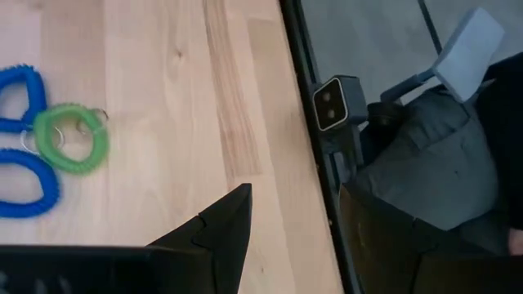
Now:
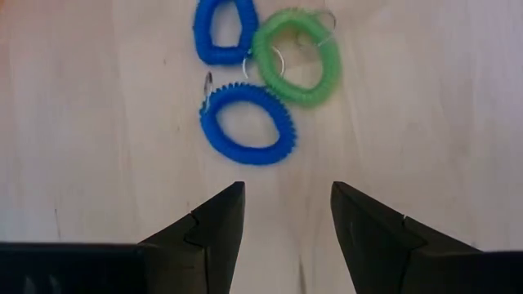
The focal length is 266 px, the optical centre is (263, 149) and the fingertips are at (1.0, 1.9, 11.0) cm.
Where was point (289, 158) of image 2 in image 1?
[49, 213]
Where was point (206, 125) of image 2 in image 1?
out of view
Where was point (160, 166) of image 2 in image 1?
out of view
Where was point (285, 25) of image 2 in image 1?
[68, 113]
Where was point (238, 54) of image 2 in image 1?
[20, 126]
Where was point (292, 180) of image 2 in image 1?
[49, 231]
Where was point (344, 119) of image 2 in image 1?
[104, 187]
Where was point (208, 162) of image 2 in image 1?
out of view
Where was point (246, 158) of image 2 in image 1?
[4, 212]
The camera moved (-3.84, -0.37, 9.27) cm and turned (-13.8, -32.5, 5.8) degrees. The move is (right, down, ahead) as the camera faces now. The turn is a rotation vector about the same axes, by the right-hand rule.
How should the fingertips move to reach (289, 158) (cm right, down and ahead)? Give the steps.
Match in image 1: (49, 213)
Lens distortion: small
Corrected for the turn = (49, 213) rotated by (13.8, 32.5, -5.8) degrees = (239, 149)
Disparity in x = 239 - 289 = -50 px
Pixels from centre = 239 - 263 = -24 px
Depth = (focal length × move right - pixels from centre × move ahead) / disparity = (266 × (-3.84) - (-24) × 9.27) / (-50) = (-1021.44 - (-222.48)) / (-50) = -798.96 / (-50) = 16.0 cm
Right of the camera = (x - centre x) × depth / focal length = (289 - 263) × 16.0 / 266 = 1.6 cm
Down from the camera = (y - centre y) × depth / focal length = (158 - 149) × 16.0 / 266 = 0.5 cm
From the fingertips = (right, down, depth) - fingertips = (1.6, 0.5, 16.0) - (1.0, 1.9, 11.0) = (0.6, -1.4, 5.0) cm
Between the fingers? no
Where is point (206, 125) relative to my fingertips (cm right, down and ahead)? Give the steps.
Match in image 1: out of view, so can't triangulate
Estimated depth ≈ 15.3 cm
Right of the camera = (x - centre x) × depth / focal length = (206 - 263) × 15.3 / 266 = -3.3 cm
Down from the camera = (y - centre y) × depth / focal length = (125 - 149) × 15.3 / 266 = -1.4 cm
From the fingertips = (right, down, depth) - fingertips = (-3.3, -1.4, 15.3) - (1.0, 1.9, 11.0) = (-4.3, -3.3, 4.3) cm
Between the fingers? no
